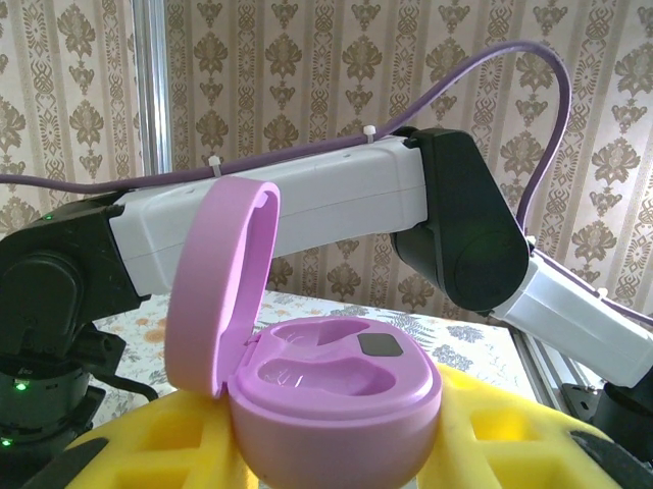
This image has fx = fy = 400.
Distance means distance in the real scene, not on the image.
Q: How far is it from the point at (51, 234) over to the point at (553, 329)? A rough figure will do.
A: The real-world distance between the point at (51, 234) and the point at (553, 329) is approximately 356 millimeters.
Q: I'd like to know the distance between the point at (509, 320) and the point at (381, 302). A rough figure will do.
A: The straight-line distance between the point at (509, 320) and the point at (381, 302) is 482 millimeters.
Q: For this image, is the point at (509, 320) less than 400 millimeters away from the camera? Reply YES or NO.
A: YES
